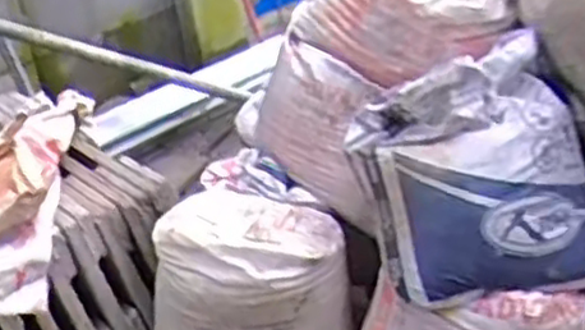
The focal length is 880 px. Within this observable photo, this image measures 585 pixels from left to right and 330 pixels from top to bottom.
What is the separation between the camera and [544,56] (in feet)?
4.566

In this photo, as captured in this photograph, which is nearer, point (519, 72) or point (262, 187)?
point (519, 72)

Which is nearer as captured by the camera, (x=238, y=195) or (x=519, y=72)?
(x=519, y=72)

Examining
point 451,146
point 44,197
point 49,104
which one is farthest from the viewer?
point 49,104

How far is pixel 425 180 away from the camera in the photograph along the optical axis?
52.46 inches

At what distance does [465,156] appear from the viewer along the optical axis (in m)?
1.326

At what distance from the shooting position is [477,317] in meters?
1.323

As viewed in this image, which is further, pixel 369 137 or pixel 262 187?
pixel 262 187

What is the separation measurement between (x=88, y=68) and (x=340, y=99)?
5.282ft

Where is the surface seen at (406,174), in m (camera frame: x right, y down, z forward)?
(0.171, 0.014, 1.336)

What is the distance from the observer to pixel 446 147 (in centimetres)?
133.1

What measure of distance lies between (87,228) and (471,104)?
66.9cm

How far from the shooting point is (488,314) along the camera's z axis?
132.2 cm

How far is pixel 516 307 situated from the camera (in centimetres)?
132.7

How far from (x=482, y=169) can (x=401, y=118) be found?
151 millimetres

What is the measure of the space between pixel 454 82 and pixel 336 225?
12.51 inches

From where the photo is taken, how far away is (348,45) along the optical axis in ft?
4.971

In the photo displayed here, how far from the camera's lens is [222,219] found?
4.955 feet

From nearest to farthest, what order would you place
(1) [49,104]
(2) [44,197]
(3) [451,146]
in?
1. (3) [451,146]
2. (2) [44,197]
3. (1) [49,104]

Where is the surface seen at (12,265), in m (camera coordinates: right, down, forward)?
(-0.454, 0.163, 1.405)

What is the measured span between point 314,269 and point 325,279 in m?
0.025

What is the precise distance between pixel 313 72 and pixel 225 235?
0.322 metres

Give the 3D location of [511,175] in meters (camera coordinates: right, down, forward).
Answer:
(0.322, 0.016, 1.317)
